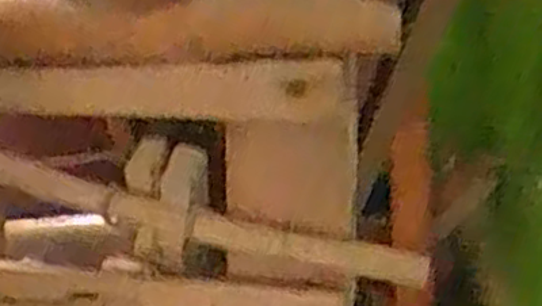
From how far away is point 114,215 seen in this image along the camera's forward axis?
43.0 centimetres

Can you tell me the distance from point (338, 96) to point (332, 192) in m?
0.047

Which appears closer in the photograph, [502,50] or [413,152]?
[502,50]

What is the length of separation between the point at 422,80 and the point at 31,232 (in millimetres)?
598

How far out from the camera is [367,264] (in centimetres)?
41.0

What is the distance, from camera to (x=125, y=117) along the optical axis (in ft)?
1.391

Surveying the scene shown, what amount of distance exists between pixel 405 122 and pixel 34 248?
625 millimetres

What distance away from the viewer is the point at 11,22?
41.0 cm

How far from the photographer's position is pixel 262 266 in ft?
1.391

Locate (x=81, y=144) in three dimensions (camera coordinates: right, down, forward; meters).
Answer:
(-0.091, -0.004, 0.430)

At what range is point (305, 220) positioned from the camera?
41.9 centimetres

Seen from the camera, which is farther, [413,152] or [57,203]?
[413,152]

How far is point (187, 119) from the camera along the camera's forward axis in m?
0.417

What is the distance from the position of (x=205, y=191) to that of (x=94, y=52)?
82 mm

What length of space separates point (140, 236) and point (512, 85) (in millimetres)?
609

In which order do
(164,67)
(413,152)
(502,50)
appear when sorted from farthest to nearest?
1. (413,152)
2. (502,50)
3. (164,67)

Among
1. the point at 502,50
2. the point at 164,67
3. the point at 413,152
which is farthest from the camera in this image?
the point at 413,152

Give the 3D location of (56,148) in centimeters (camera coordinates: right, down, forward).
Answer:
(-10.4, -0.2, 43.2)

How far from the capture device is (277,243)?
421 mm

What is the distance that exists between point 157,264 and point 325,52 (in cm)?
13.1

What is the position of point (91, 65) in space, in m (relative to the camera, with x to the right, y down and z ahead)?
(-0.083, -0.040, 0.415)

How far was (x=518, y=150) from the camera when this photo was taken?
3.234 feet

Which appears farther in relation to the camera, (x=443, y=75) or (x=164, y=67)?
(x=443, y=75)
